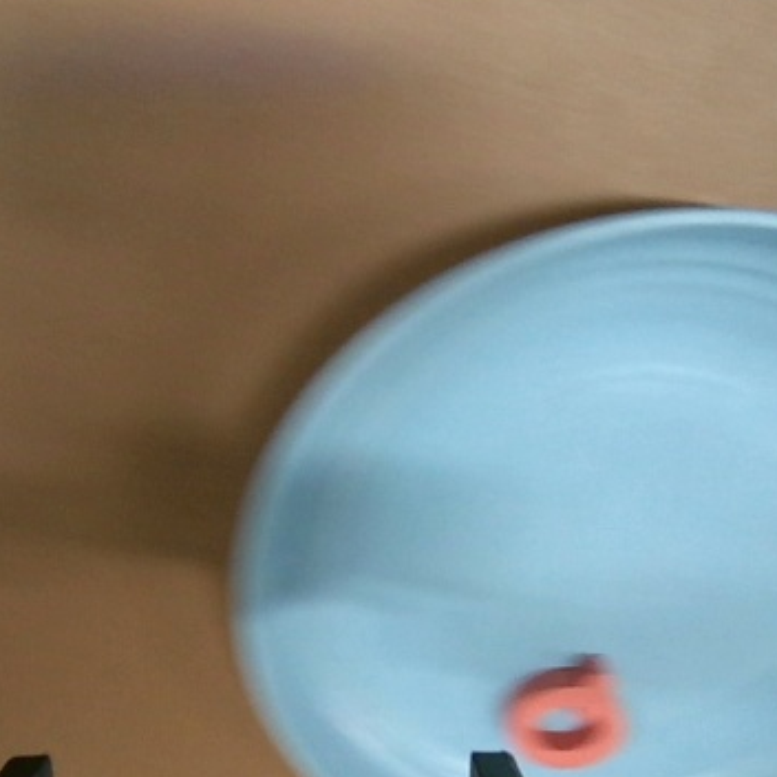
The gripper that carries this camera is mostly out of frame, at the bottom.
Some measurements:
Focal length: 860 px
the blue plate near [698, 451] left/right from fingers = 10.4 cm right.
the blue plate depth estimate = 20.9 cm.
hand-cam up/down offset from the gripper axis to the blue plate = 5.7 cm up.
